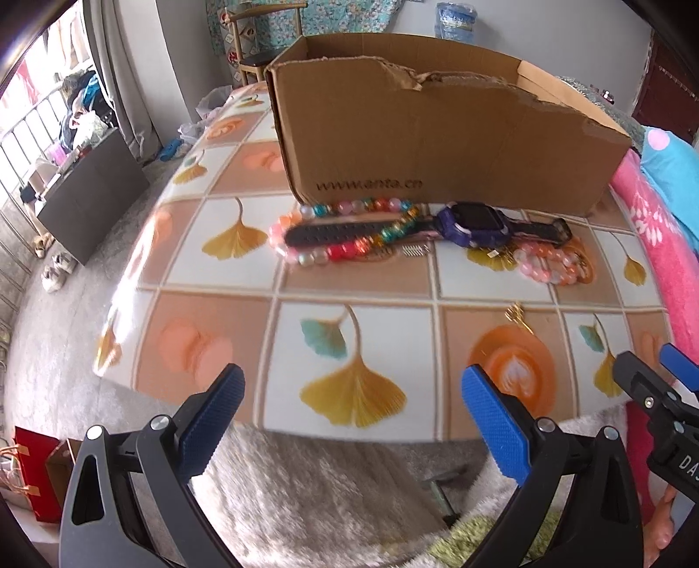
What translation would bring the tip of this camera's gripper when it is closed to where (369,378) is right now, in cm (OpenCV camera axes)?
(1.1, 1.1, 0.9)

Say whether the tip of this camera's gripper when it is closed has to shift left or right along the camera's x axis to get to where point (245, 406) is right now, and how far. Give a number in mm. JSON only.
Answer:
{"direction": "left", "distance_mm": 58}

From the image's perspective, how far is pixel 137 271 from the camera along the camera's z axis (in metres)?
0.180

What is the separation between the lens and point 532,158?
0.151 meters

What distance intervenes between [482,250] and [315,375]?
146 mm

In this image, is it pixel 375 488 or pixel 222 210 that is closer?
pixel 375 488

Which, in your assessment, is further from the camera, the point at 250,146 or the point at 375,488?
the point at 250,146

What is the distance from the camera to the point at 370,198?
195 millimetres

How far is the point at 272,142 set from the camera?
26.5cm

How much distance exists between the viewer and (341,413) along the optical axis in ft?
0.430

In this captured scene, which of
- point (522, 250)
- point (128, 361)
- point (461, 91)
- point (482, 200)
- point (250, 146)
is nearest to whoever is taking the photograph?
point (461, 91)

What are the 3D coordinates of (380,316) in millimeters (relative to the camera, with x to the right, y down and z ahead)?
(18, 13, 158)

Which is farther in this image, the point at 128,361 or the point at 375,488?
the point at 375,488

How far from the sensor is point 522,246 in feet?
0.576

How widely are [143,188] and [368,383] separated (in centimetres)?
153.4

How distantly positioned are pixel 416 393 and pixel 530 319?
95mm

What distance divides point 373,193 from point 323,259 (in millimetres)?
66

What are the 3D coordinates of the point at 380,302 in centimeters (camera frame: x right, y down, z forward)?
(1.8, 0.5, 16.2)

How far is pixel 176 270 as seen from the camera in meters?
0.178

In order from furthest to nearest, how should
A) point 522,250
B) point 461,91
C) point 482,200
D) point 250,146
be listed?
point 250,146 > point 482,200 > point 522,250 > point 461,91

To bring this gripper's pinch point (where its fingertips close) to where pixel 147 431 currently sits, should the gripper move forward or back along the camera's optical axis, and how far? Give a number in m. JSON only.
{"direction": "back", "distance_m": 0.074}

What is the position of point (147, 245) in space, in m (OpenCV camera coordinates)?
(-0.188, -0.045, 0.194)

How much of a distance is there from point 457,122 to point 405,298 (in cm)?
12.0

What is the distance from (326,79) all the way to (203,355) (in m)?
0.177

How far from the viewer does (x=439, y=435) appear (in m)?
0.122

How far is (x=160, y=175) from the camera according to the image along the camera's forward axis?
3.520ft

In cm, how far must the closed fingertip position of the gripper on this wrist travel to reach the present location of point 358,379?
1.5
